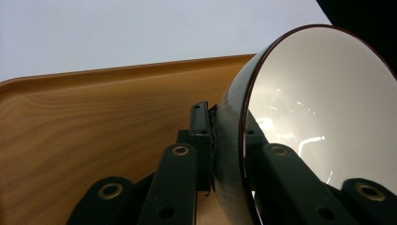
How far does the camera sit from the bowl @ (319, 116)? Report lengths in cm. A rough figure will do. Answer: 17 cm.
i need the depth for the spot at pixel (27, 187)
Report lengths in cm. A rough figure will do. Answer: 13 cm.
Check whether the distance from the camera to the spot at pixel (307, 153) is below 25 cm. Answer yes or no. Answer: Yes.
Camera-to-spot at pixel (259, 214) range? Report lengths in cm. A rough figure will do. Answer: 7 cm.
Which is farther from the spot the photo was taken from, the spot at pixel (28, 64) or the spot at pixel (97, 35)? Answer: The spot at pixel (97, 35).
how far away is the spot at pixel (3, 84) from the camera in this shot
Report lengths in cm. A rough figure will do. Answer: 14 cm.
The spot at pixel (52, 134) is how far from the camera? Report lengths in cm. A rough figure will do. Answer: 15 cm.
